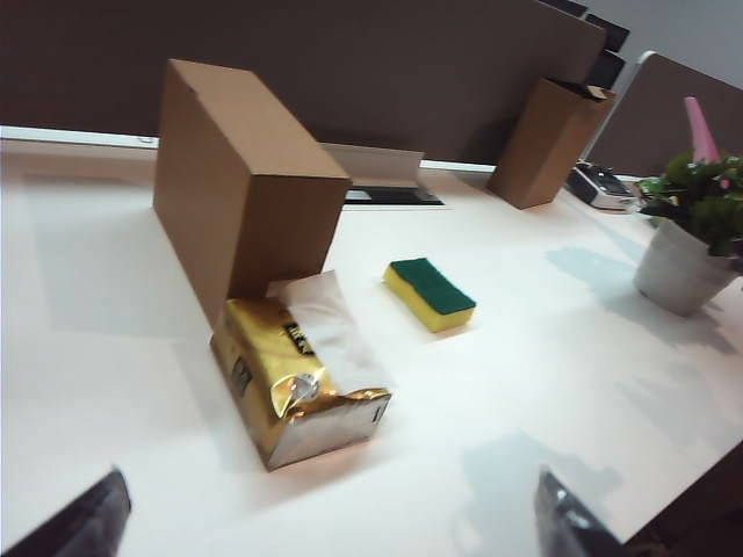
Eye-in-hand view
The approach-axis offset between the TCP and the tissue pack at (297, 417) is 22.0 cm.
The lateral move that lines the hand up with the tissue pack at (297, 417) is 5.3 cm to the left.
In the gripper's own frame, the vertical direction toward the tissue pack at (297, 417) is down.
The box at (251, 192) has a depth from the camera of 40.6 cm.
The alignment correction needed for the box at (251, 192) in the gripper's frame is 9.4 cm to the left and 5.8 cm down.
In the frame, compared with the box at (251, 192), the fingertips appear lower.
